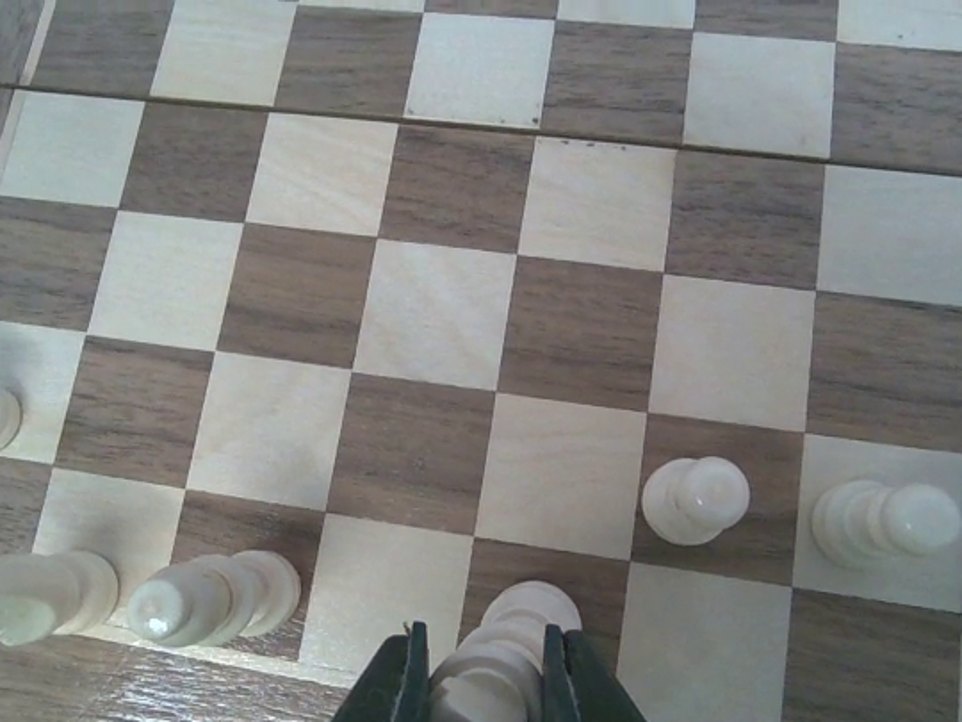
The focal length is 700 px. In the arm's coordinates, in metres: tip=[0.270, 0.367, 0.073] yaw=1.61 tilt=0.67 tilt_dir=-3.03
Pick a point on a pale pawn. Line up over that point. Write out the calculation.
Pale pawn: at (13, 601)
Where the gripper would land: (483, 672)
Error right in the picture ≈ -0.078 m
Error up in the picture ≈ 0.009 m
Picture right, in the arm's axes = (cos(yaw), sin(yaw)) = (cos(1.61), sin(1.61)) = (-0.039, 0.999)
Picture up, in the arm's axes = (-sin(yaw), cos(yaw)) = (-0.999, -0.039)
Move = error right × picture right + error up × picture up = -0.078 × (-0.039, 0.999) + 0.009 × (-0.999, -0.039) = (-0.006, -0.078) m
Target = tip + move = (0.270, 0.367) + (-0.006, -0.078) = (0.264, 0.289) m
Length of the move = √((-0.006)² + (-0.078)²) = 0.078 m
Lined up before the move (within 0.02 m)? 0.078 ≥ 0.02, so no
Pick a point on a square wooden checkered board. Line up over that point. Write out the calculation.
Square wooden checkered board: at (401, 357)
Where the gripper would land: (483, 672)
Error right in the picture ≈ -0.018 m
Error up in the picture ≈ 0.058 m
Picture right, in the arm's axes = (cos(yaw), sin(yaw)) = (cos(1.61), sin(1.61)) = (-0.039, 0.999)
Picture up, in the arm's axes = (-sin(yaw), cos(yaw)) = (-0.999, -0.039)
Move = error right × picture right + error up × picture up = -0.018 × (-0.039, 0.999) + 0.058 × (-0.999, -0.039) = (-0.057, -0.020) m
Target = tip + move = (0.270, 0.367) + (-0.057, -0.020) = (0.213, 0.347) m
Length of the move = √((-0.057)² + (-0.020)²) = 0.060 m
Lined up before the move (within 0.02 m)? 0.060 ≥ 0.02, so no
